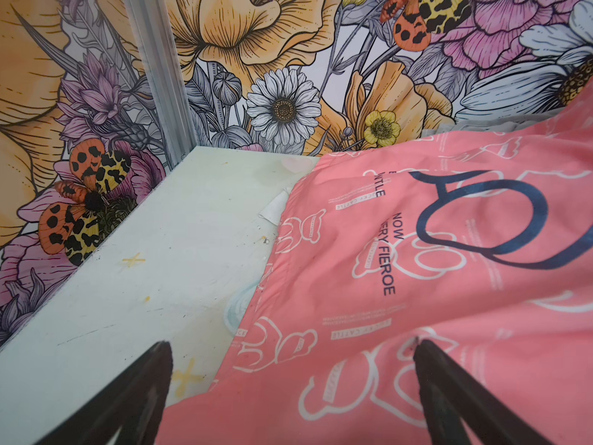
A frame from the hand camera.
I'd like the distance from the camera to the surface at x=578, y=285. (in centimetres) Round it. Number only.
12
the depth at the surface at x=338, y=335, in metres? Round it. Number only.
0.15
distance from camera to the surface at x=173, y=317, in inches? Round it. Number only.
9
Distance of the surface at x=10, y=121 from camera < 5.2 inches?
No.
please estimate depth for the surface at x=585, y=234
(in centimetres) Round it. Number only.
13
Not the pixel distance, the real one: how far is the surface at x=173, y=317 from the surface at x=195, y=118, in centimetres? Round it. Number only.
36
